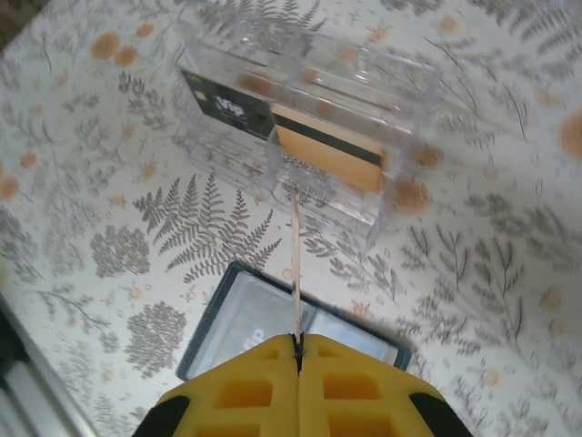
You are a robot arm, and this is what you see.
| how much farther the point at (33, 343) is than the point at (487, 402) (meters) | 0.099 |
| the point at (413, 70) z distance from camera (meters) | 0.316 |
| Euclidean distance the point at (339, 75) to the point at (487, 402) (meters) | 0.290 |
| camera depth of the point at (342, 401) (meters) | 0.061 |
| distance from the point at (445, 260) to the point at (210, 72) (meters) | 0.294 |
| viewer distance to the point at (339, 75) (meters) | 0.334 |
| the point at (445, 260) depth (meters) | 0.266 |
